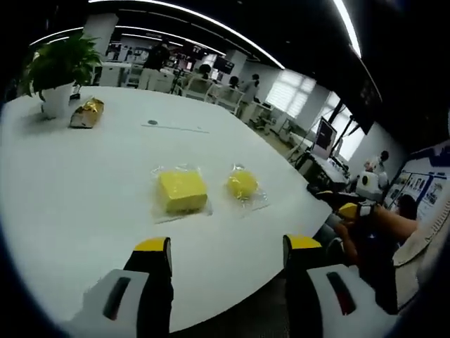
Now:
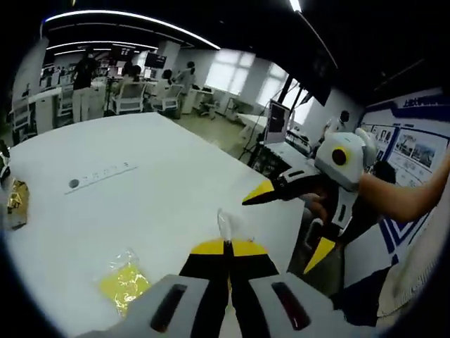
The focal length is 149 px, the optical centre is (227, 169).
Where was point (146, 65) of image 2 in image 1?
[214, 67]
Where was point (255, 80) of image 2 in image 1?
[313, 107]
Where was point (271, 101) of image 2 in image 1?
[322, 118]
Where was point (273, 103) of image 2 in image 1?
[323, 120]
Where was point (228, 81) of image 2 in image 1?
[287, 102]
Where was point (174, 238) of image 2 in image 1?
[228, 180]
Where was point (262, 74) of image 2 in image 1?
[320, 102]
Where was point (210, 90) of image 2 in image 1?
[269, 106]
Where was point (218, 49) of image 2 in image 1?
[282, 69]
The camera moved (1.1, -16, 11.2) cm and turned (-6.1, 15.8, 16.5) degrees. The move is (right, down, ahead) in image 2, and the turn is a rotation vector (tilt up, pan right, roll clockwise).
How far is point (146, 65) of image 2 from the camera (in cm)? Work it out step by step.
Match in image 1: (214, 67)
Lens distortion: too large to triangulate
Depth ≈ 243.1 cm
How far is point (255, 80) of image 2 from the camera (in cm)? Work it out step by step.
Match in image 1: (313, 107)
Lens distortion: too large to triangulate
Depth ≈ 418.5 cm
